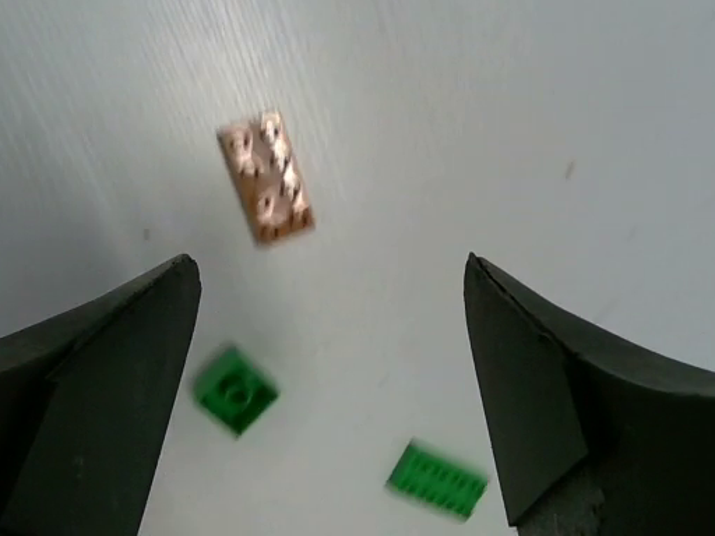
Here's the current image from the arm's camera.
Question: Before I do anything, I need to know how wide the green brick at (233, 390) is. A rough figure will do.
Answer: around 4 cm

